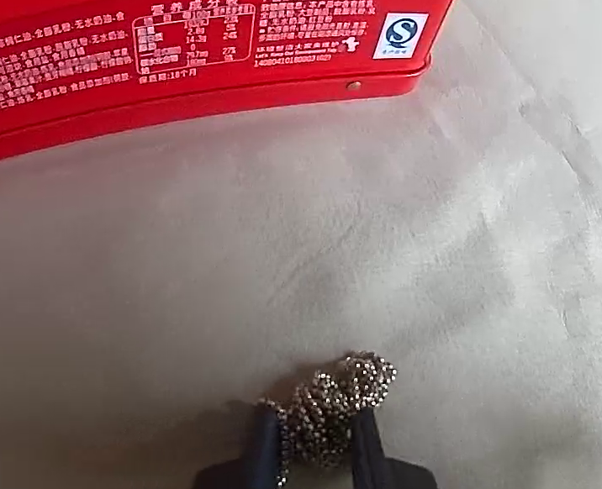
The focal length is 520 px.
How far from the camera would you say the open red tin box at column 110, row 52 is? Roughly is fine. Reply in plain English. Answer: That's 13 centimetres.
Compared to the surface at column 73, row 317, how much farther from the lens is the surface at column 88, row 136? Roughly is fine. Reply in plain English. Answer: About 3 centimetres further away.
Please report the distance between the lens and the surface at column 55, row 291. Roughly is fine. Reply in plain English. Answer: It's about 13 centimetres away.
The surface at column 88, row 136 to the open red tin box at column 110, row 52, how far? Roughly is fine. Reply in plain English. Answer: Close to 3 centimetres.
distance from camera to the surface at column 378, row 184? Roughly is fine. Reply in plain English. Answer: Roughly 16 centimetres from the viewpoint.
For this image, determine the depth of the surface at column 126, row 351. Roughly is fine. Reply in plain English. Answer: Depth: 13 centimetres.
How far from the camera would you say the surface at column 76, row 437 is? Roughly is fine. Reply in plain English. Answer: 11 centimetres.
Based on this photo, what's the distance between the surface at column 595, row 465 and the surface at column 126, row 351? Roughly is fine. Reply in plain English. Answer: About 14 centimetres.
